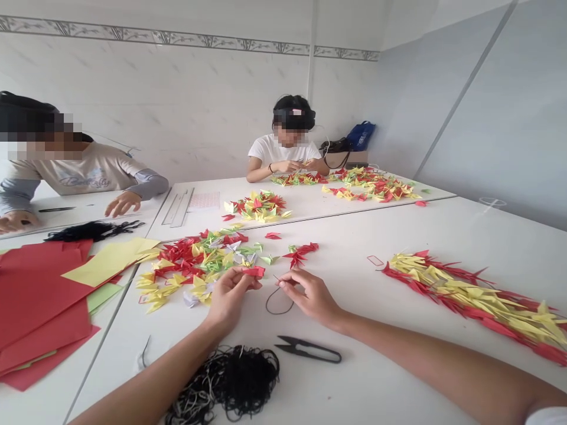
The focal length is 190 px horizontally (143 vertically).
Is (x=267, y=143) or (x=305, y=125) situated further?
(x=267, y=143)

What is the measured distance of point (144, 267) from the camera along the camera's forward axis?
0.453 m

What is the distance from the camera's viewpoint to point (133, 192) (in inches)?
26.88

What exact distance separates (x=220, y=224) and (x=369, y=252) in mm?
464

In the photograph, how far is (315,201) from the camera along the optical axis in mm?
781

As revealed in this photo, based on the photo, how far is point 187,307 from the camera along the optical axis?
35.6cm

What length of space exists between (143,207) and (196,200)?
0.198 meters

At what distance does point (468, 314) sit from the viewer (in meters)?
0.340

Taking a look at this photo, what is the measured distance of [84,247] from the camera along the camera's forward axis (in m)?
0.523

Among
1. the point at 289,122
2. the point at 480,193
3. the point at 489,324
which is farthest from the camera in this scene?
the point at 480,193

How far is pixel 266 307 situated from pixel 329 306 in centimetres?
12.8

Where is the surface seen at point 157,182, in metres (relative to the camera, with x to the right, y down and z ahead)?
(-0.596, -0.189, 0.892)

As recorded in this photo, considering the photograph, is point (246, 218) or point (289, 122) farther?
point (289, 122)

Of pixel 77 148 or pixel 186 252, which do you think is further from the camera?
pixel 77 148

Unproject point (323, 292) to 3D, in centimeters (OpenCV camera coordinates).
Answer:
(6.9, 18.3, 31.9)

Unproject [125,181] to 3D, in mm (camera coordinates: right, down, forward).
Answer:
(-801, -212, 956)

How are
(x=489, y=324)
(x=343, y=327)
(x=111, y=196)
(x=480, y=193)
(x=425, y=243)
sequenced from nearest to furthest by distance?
(x=343, y=327)
(x=489, y=324)
(x=425, y=243)
(x=111, y=196)
(x=480, y=193)

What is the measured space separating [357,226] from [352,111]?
1.922 m

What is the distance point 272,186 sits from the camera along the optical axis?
94.6 centimetres

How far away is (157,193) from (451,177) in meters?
2.168

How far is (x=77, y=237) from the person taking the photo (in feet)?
1.843

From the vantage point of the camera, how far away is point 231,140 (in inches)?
70.89

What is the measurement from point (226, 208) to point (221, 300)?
0.459 m
